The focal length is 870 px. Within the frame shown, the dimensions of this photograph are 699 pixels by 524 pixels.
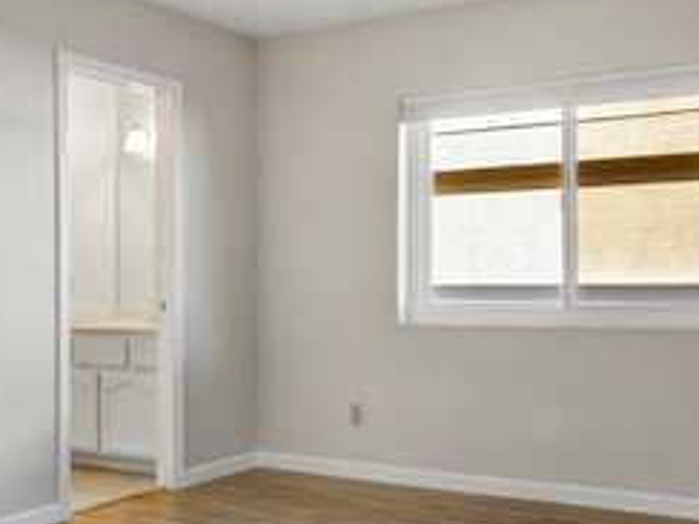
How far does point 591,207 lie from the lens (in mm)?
4248

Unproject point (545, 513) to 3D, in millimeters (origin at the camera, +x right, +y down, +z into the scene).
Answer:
(935, 1186, 4028)

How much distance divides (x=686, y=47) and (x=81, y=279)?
13.6 feet

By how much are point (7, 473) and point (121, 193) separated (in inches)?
94.0

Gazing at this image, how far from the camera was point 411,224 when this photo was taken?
486 cm

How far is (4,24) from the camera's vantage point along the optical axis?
404cm

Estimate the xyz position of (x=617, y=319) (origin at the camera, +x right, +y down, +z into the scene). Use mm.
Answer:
(1298, 276, 4070)

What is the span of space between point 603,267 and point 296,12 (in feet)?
7.07

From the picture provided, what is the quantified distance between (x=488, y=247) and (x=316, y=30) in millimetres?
1653

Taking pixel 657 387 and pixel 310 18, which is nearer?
pixel 657 387

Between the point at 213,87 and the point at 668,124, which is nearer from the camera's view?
the point at 668,124

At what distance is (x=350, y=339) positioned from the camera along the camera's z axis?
498 cm

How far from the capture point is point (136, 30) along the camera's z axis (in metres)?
4.63

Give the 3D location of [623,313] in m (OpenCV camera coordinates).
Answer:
(1.33, 0.25, 4.08)

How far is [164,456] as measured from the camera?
16.0 feet

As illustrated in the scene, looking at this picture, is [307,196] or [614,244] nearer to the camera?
[614,244]

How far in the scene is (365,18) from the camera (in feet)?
16.1

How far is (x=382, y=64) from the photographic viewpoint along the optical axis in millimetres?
4892

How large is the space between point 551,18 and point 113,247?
3.28 meters

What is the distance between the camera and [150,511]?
4.36 metres

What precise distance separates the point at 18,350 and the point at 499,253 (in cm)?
233
